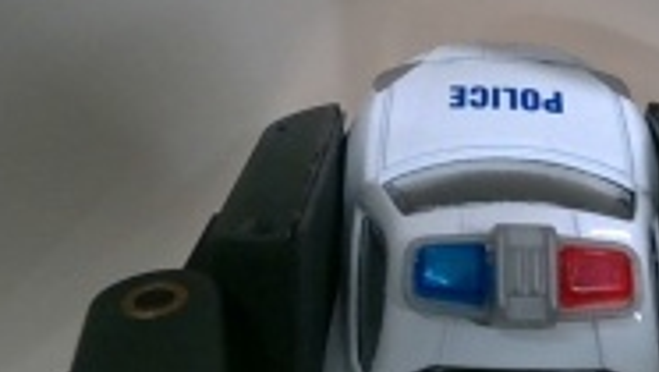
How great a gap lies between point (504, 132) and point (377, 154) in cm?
1.5

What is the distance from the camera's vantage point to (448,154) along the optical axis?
0.086 m

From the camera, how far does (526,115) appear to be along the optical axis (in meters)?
0.088

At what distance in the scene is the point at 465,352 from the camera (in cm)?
7.7

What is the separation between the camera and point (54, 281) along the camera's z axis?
0.586 ft

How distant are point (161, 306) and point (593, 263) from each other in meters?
0.042

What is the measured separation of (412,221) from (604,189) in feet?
0.072

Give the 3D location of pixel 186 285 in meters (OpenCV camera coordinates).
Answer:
(-0.013, 0.009, 0.074)

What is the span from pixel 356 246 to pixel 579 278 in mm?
25

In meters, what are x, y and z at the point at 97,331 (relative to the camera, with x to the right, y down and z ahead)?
(-0.019, 0.012, 0.069)

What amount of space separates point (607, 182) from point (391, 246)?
0.082ft

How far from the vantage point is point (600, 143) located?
86 millimetres

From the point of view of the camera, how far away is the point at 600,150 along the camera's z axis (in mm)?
85

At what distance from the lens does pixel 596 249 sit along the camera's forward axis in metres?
0.077

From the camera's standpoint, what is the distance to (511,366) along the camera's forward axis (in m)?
0.076

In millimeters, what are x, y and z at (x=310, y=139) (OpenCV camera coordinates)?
(-2, -6, 94)

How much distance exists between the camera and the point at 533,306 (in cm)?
7.4
